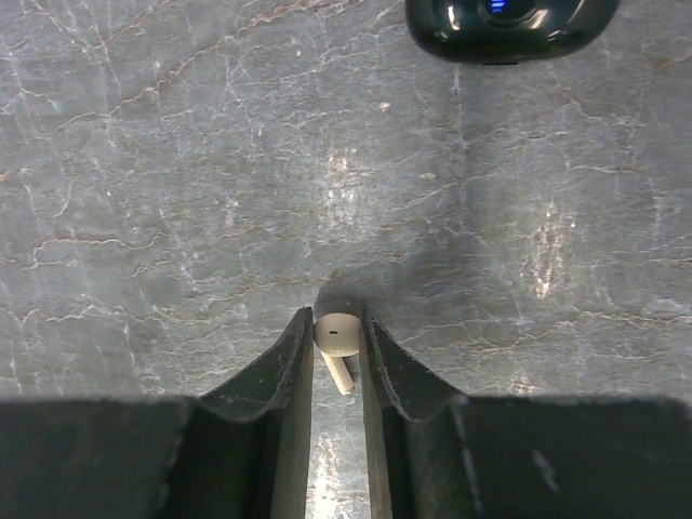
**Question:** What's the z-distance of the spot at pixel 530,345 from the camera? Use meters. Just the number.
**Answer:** 0.140

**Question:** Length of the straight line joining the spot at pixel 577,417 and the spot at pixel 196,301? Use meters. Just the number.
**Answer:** 0.159

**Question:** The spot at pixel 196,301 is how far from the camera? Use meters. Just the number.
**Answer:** 0.171

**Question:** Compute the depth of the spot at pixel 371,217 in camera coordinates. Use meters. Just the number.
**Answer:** 0.145

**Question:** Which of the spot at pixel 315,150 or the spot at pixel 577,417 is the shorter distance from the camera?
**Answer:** spot at pixel 577,417

